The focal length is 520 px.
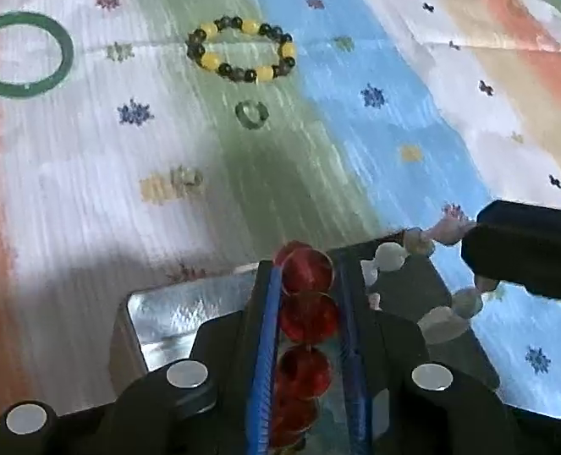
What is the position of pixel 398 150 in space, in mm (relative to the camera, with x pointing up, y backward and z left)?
(55, -373, -87)

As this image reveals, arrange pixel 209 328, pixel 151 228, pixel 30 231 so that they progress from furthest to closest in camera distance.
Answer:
pixel 151 228, pixel 30 231, pixel 209 328

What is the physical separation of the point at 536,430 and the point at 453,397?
1.5 centimetres

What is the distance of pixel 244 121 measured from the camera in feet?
1.107

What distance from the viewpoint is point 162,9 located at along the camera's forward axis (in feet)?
1.217

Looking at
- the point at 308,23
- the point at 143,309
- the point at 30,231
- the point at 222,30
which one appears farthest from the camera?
the point at 308,23

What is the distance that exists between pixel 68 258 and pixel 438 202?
24.5 cm

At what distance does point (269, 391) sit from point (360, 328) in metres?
0.020

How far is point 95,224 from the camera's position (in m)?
0.263

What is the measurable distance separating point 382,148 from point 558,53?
0.392 m

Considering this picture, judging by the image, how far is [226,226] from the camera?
11.55 inches

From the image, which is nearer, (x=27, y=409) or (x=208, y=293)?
(x=27, y=409)

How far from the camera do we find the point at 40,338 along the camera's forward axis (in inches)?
8.67

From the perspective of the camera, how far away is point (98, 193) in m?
0.273

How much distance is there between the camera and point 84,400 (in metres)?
0.214

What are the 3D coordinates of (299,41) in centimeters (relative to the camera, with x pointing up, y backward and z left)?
(15.2, -40.5, -1.5)

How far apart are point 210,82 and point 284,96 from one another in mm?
55

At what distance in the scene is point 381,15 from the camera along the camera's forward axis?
465 millimetres

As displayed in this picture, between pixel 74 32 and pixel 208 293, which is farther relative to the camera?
pixel 74 32

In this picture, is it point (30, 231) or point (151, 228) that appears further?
point (151, 228)

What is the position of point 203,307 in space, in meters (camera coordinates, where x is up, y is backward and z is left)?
(-0.030, -0.193, 0.029)

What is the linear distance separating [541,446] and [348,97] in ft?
1.134

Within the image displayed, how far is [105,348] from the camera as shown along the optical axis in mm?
231
